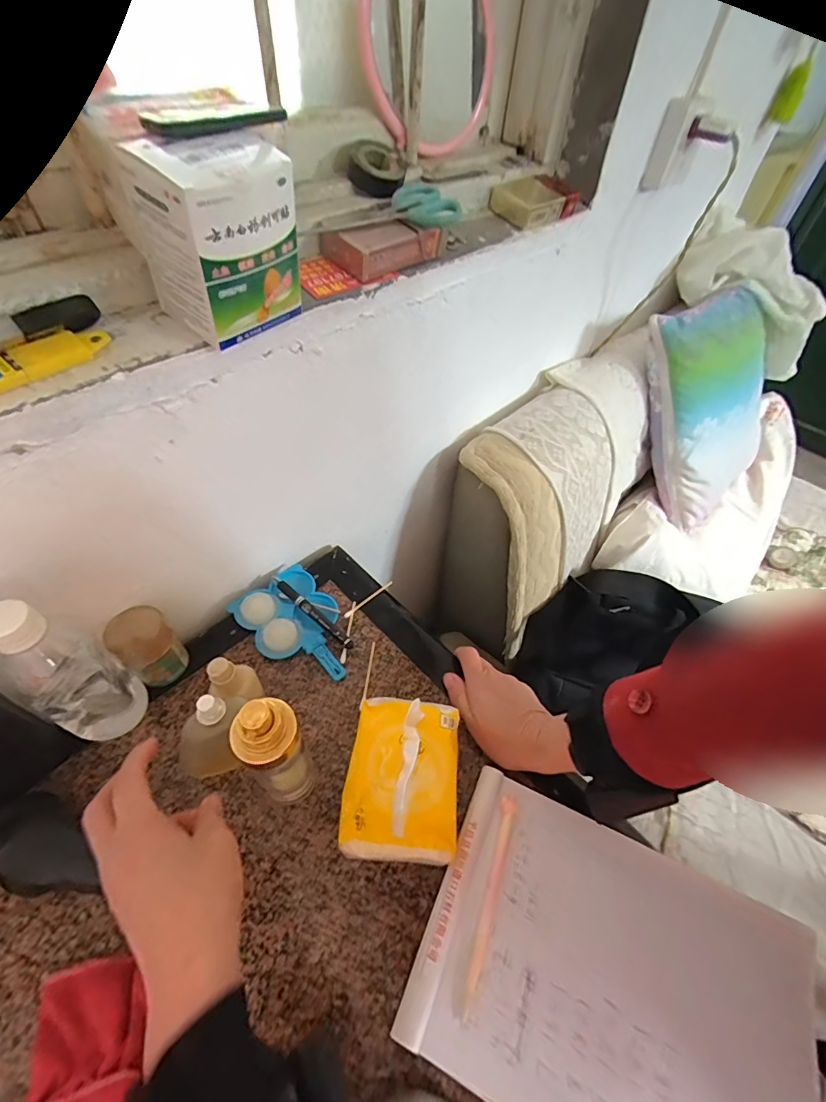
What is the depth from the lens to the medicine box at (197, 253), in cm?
30.7
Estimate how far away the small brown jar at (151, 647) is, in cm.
44.4
